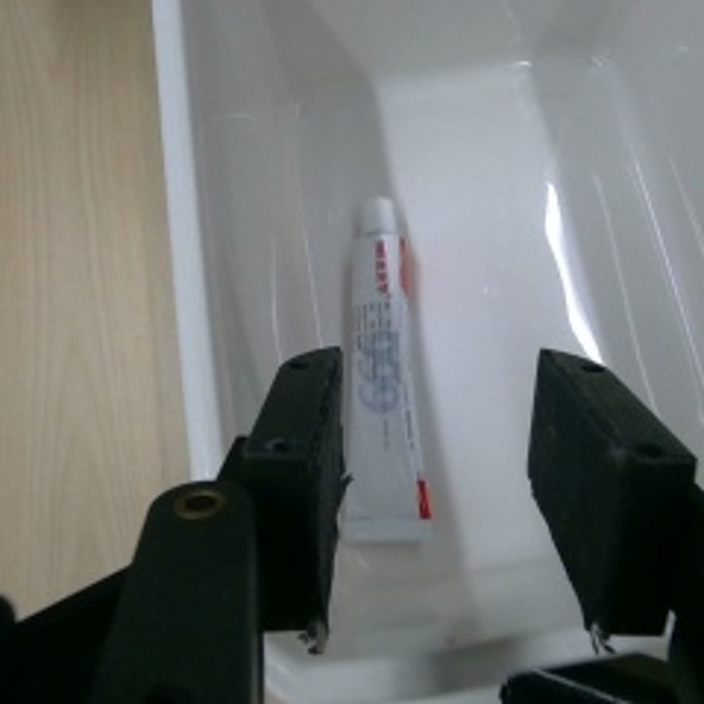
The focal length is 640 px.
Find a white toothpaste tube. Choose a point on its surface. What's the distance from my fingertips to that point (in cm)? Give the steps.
Where the fingertips would meet: at (425, 389), depth ≈ 11.2 cm
White toothpaste tube: at (385, 497), depth ≈ 23.9 cm
Ahead = object depth - fingertip depth = 23.9 - 11.2 = 12.7 cm
Right of the fingertips ≈ -0.5 cm
Down from the fingertips ≈ 4.8 cm
Straight-line distance = √(ahead² + right² + down²) = √(12.7² + (-0.5)² + 4.8²) = 13.6 cm
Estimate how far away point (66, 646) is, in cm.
6.0
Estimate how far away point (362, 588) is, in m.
0.24
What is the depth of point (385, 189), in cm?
28.7
